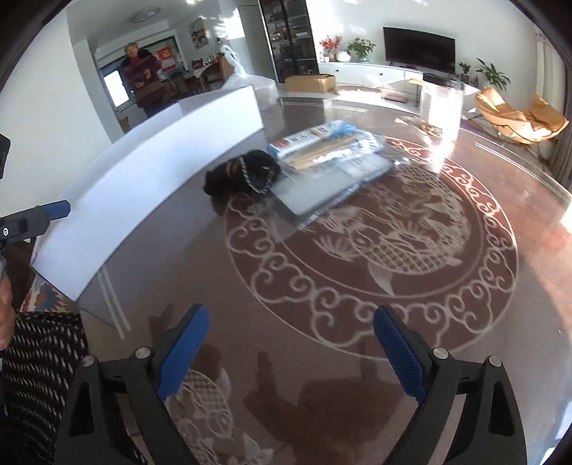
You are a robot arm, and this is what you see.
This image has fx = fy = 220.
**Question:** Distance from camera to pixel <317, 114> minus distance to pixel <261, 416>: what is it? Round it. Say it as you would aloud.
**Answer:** Thirty centimetres.

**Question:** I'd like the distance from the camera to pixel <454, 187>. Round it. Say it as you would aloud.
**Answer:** Twenty-one centimetres.

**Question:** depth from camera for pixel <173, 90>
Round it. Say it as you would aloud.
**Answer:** Three hundred forty-seven centimetres.

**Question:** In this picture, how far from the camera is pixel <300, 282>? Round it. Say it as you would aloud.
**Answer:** Eighteen centimetres.

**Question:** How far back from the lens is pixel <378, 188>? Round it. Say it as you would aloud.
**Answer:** Twenty-three centimetres.

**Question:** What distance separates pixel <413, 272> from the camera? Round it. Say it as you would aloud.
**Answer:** Sixteen centimetres.

